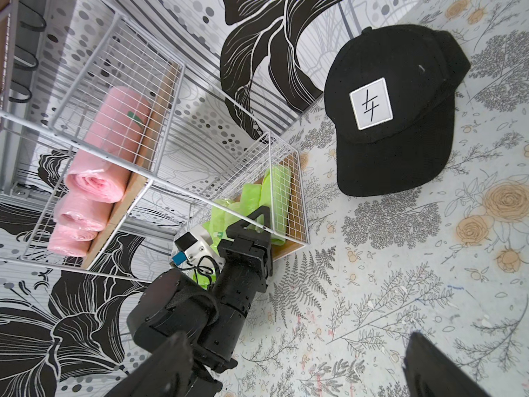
Q: Work out how far left or right the pale pink roll at x=79, y=212 is from the claw.
A: right: 10.0 inches
B: left: 10.0 inches
A: B
Q: How much do the fingers need to go left or right to get in line with the green roll at x=278, y=177?
A: right: 1.4 inches
B: left: 1.4 inches
A: B
Q: Before approaching the black cap at x=404, y=65, how far must I move horizontally and vertically to be lined up?
A: left: 5.0 inches and down: 4.2 inches
B: right: 5.0 inches and down: 4.2 inches
C: left: 5.0 inches and up: 4.2 inches
D: right: 5.0 inches and up: 4.2 inches
A: D
Q: What's the forward offset of the green roll at x=278, y=177 from the fingertips along the tool axis?
A: 3.1 inches
B: 1.5 inches
C: 12.9 inches
D: 6.4 inches
A: C
Q: tcp to the pale pink roll at x=79, y=212 along the approach axis, how far
A: 2.0 inches
B: 7.0 inches
C: 3.7 inches
A: B
Q: how far forward must the claw go to be level with the black cap at x=404, y=65
A: 49.8 inches
B: 4.8 inches
C: 10.5 inches
D: 22.8 inches
A: C
